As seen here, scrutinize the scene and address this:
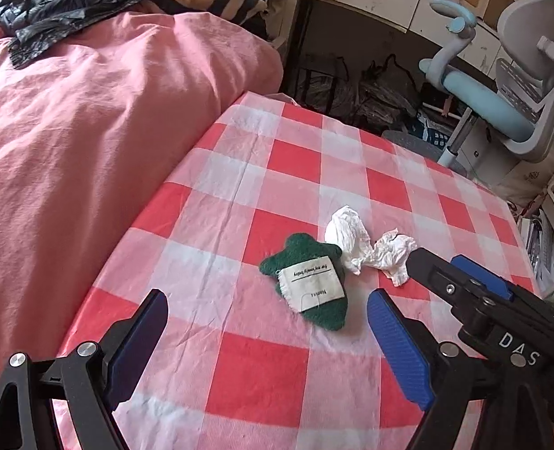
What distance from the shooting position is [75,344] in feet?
0.40

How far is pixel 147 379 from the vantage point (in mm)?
127

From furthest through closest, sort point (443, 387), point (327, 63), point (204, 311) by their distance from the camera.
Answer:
point (327, 63), point (204, 311), point (443, 387)

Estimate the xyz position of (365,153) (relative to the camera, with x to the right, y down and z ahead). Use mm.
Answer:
(113, -90, 331)

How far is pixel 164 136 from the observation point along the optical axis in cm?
23.7

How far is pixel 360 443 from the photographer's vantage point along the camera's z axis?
0.13 meters

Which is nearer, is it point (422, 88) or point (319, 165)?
point (319, 165)

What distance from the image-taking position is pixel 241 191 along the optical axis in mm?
239

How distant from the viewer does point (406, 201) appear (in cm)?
29.2

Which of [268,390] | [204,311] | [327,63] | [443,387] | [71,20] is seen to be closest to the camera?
[443,387]

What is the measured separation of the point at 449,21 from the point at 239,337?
117.5 centimetres

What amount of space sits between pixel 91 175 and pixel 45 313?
4.26 inches

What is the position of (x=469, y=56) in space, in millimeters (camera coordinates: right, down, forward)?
(767, -651, 730)

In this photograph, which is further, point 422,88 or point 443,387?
point 422,88

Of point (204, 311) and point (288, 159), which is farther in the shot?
point (288, 159)

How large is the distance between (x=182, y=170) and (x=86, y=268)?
12.2 cm

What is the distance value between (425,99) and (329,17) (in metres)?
0.70

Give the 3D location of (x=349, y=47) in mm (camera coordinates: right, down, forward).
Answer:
(406, -961, 1240)

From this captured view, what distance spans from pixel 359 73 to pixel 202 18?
1.18 m

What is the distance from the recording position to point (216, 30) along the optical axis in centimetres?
38.4

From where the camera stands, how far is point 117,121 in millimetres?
202

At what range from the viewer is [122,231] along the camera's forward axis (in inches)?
7.21

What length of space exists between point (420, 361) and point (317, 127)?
0.32 metres
